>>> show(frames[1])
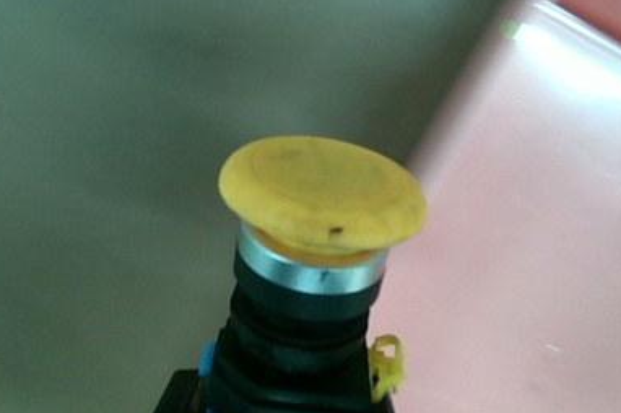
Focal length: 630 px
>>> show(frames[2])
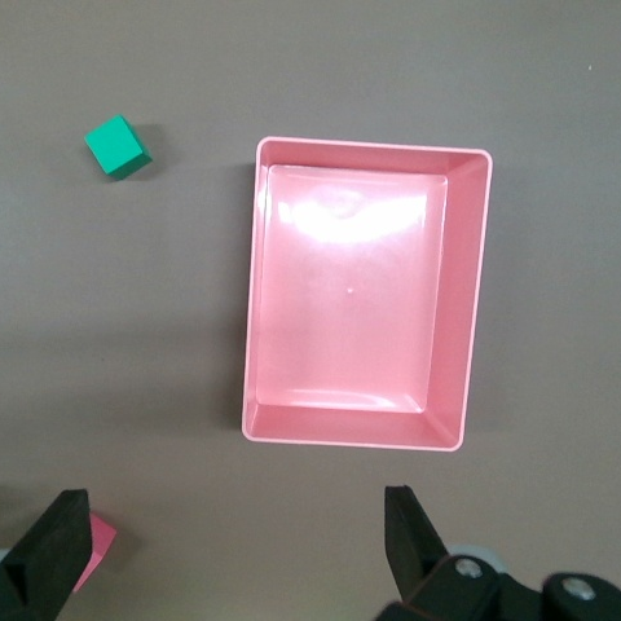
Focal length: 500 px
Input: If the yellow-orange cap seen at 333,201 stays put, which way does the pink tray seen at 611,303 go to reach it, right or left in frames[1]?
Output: left
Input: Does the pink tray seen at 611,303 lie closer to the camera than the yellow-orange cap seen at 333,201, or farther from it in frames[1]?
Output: farther
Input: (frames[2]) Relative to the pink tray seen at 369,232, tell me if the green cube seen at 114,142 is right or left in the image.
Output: left
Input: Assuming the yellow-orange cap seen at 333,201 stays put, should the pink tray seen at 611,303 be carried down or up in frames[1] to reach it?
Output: up
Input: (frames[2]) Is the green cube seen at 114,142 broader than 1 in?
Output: yep
